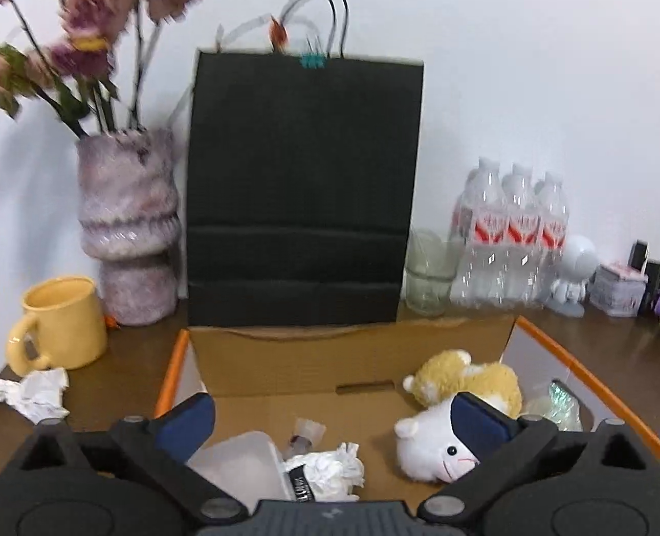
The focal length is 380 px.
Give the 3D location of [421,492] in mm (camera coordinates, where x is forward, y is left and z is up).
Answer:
(236, -67, -161)

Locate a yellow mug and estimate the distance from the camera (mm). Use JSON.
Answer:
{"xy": [62, 323], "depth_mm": 324}

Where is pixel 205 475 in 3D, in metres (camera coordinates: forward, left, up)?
(0.198, 0.076, -0.124)

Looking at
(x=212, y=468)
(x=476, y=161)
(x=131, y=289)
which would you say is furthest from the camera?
(x=476, y=161)

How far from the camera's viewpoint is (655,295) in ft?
1.843

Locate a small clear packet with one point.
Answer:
[308, 428]

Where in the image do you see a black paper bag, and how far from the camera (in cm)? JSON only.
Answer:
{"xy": [305, 190], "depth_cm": 41.5}

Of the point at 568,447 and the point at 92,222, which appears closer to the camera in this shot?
the point at 568,447

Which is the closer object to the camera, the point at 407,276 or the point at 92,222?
the point at 92,222

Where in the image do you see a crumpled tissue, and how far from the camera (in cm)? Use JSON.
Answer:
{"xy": [24, 392], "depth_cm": 26.5}

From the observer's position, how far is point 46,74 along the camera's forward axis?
30.5 cm

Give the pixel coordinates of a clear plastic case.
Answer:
(244,464)

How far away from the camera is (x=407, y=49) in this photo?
0.476 m

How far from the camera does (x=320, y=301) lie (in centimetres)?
45.5

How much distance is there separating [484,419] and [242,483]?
0.491 ft

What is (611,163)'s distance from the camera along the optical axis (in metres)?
0.562

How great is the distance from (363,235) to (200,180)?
193mm

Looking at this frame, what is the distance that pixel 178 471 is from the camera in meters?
0.066

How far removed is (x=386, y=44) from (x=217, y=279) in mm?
391

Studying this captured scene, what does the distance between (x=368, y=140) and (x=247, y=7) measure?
27.0cm

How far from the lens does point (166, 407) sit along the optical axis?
21.1 centimetres

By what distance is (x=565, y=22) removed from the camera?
467 millimetres

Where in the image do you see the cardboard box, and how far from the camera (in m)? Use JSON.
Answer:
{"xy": [172, 369], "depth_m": 0.247}
